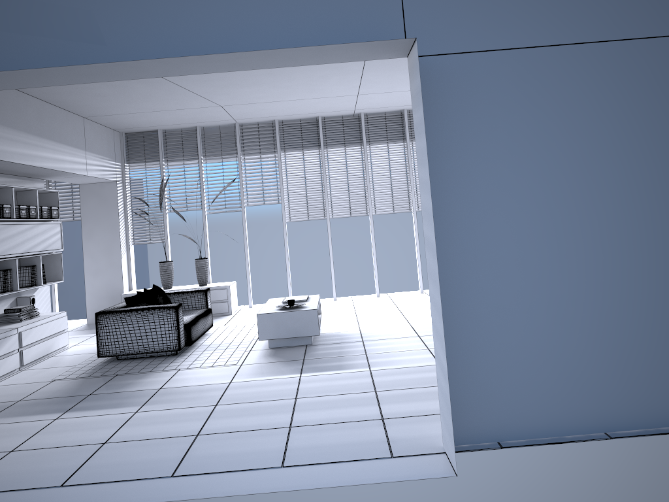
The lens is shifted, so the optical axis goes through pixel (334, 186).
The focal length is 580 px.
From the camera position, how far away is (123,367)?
230 inches

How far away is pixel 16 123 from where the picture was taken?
6.35 meters

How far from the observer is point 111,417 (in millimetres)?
4259

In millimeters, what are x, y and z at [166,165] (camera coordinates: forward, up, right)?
(9637, 366, -2816)

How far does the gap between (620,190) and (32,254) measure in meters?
6.56

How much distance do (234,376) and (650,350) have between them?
133 inches

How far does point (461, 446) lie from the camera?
3.22 meters

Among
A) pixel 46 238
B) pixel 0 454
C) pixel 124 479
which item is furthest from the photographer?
pixel 46 238

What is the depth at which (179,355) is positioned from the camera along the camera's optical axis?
6.21 meters

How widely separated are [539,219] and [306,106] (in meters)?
5.84

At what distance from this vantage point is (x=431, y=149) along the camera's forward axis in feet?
10.9

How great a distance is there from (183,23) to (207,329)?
4667 mm

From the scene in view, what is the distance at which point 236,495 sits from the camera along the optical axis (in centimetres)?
286

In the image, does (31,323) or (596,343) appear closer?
(596,343)

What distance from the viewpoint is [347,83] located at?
293 inches

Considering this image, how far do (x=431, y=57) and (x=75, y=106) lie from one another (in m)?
5.67

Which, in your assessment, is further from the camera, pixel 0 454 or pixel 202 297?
pixel 202 297

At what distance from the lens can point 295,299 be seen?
6.88 meters

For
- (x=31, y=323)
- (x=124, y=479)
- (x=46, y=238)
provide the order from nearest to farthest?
1. (x=124, y=479)
2. (x=31, y=323)
3. (x=46, y=238)

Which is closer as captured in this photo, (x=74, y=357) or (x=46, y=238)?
(x=74, y=357)

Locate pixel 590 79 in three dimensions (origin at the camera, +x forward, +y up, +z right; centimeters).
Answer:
(335, 62, 149)

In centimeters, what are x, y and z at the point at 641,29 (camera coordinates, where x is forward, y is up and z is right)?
(337, 92, 180)

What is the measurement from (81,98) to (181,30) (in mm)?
4321
